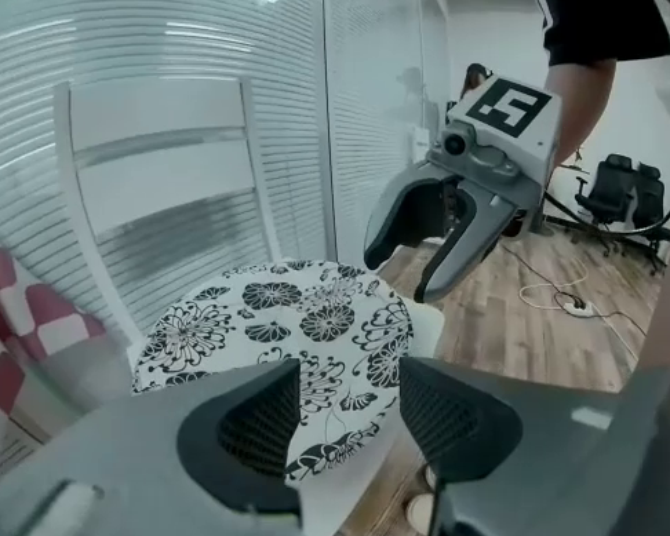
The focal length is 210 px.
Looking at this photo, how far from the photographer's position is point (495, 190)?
0.12 m

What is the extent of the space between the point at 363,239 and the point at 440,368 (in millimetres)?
970

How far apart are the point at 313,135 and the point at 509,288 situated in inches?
50.01

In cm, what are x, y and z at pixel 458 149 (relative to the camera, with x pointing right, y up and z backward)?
(10.1, 9.7, -13.9)

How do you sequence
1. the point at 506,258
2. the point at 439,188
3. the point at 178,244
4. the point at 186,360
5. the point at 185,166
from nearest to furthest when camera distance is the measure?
the point at 439,188 < the point at 186,360 < the point at 185,166 < the point at 178,244 < the point at 506,258

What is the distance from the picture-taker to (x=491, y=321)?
81.0cm

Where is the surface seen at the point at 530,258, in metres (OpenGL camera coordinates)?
(1.478, 0.059, -1.208)

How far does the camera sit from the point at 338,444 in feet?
0.51

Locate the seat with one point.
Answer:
[338, 498]

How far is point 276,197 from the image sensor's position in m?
0.60

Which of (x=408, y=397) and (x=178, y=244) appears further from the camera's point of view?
(x=178, y=244)

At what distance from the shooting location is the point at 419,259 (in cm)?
133.2

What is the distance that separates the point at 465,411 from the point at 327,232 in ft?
2.64

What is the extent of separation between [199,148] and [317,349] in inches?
15.80

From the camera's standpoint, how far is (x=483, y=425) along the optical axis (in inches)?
1.75

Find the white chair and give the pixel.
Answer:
(159, 175)

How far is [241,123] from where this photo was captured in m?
0.35

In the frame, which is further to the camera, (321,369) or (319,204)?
(319,204)

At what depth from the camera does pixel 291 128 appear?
55.3 cm
